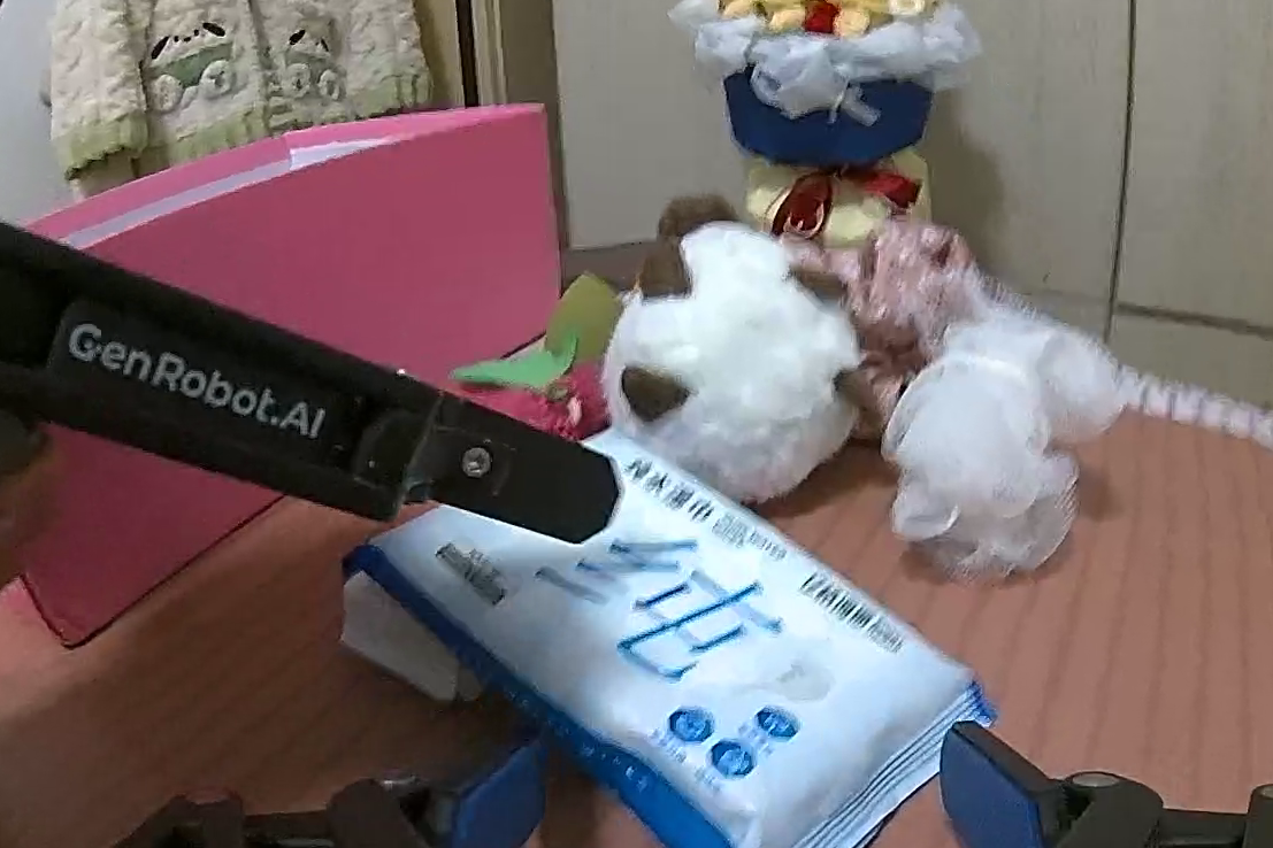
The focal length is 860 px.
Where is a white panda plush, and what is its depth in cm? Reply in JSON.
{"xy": [734, 355], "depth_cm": 22.9}
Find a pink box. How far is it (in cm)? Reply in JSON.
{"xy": [401, 241], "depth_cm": 29.8}
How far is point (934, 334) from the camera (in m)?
0.265
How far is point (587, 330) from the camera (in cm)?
30.0
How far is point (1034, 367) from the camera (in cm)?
21.9
